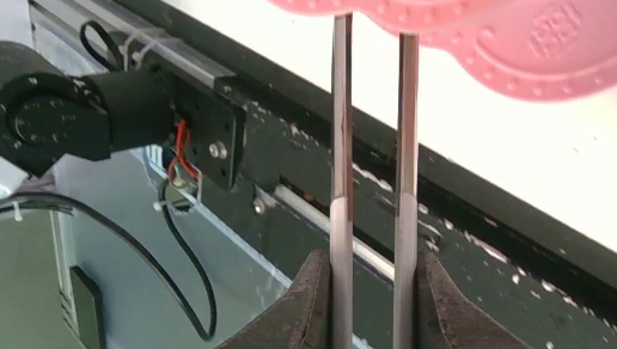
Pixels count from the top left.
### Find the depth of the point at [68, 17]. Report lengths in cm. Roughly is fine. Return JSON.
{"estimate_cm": 58}

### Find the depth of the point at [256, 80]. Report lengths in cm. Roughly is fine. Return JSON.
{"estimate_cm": 39}

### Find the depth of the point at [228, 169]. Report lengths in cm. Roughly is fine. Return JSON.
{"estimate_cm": 41}

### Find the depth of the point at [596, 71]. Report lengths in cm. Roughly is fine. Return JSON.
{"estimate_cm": 19}

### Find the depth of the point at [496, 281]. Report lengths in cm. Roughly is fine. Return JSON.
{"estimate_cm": 26}

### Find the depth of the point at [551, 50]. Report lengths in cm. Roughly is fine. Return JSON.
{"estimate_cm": 21}

